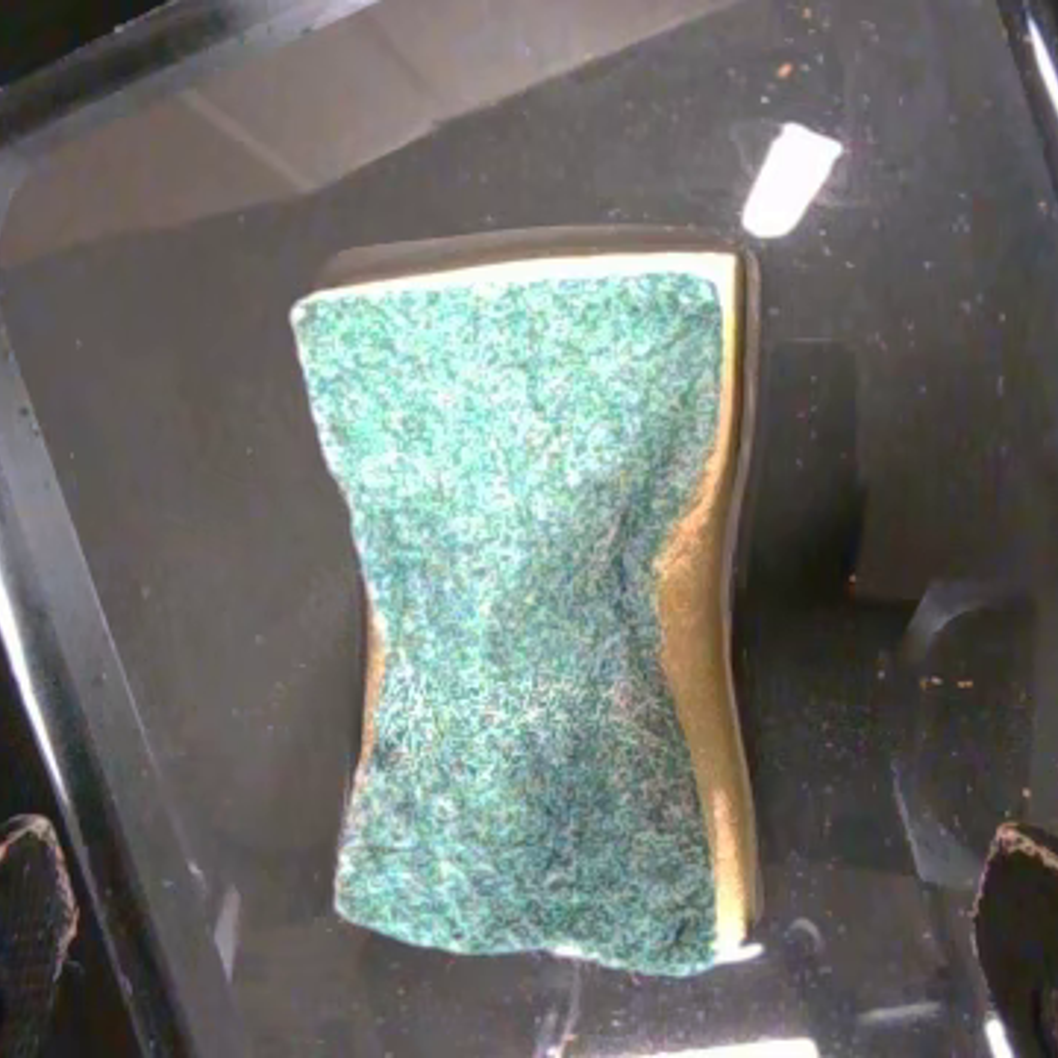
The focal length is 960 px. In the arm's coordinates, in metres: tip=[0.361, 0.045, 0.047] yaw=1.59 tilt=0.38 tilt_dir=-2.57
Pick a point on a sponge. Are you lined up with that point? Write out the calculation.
Sponge: at (527, 589)
Spot straight below the gripper: (560, 777)
Error right in the picture ~ -0.005 m
Error up in the picture ~ 0.024 m
Picture right, in the arm's axes = (cos(yaw), sin(yaw)) = (cos(1.59), sin(1.59)) = (-0.019, 1.000)
Picture up, in the arm's axes = (-sin(yaw), cos(yaw)) = (-1.000, -0.019)
Move = error right * picture right + error up * picture up = -0.005 * (-0.019, 1.000) + 0.024 * (-1.000, -0.019) = (-0.024, -0.005) m
New position = tip + move = (0.361, 0.045) + (-0.024, -0.005) = (0.337, 0.040) m
Distance to move = sqrt((-0.024)**2 + (-0.005)**2) = 0.025 m
Lined up (within 0.02 m)? 0.025 >= 0.02, so no
